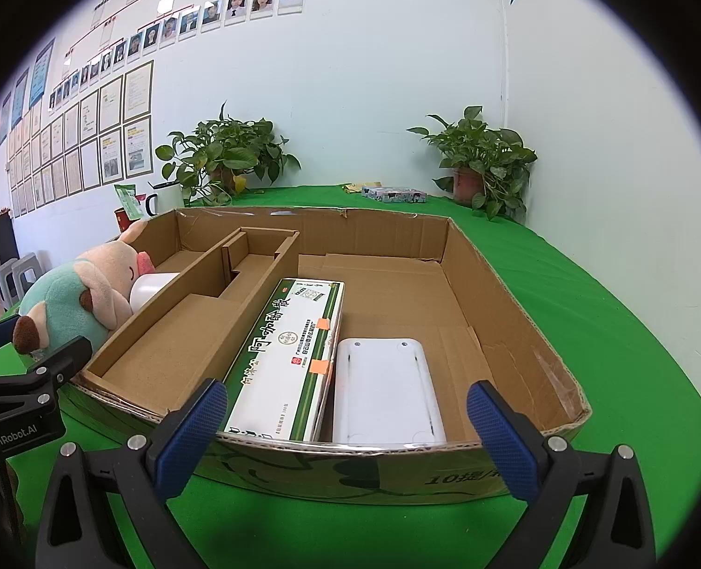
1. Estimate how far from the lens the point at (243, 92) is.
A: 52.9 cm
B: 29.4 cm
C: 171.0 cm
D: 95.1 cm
D
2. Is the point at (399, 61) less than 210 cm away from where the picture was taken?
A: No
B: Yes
B
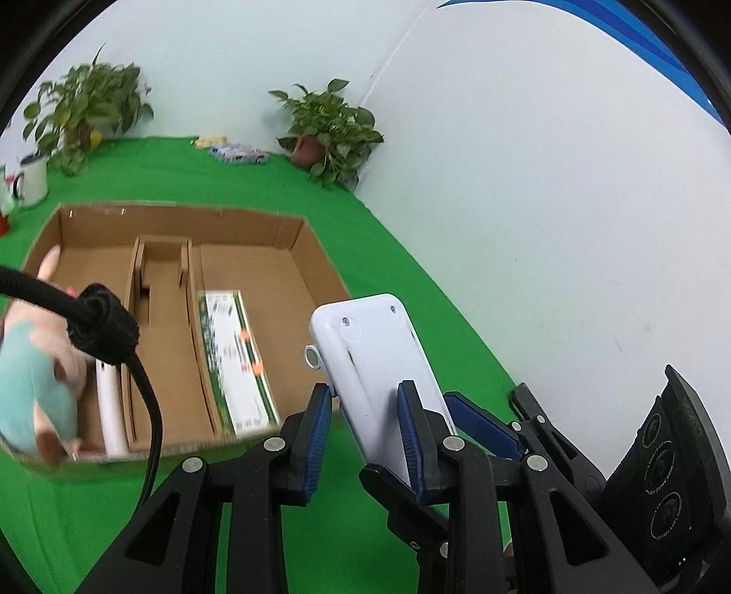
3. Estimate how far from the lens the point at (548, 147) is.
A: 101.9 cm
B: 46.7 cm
B
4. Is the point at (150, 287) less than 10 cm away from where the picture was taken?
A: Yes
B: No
B
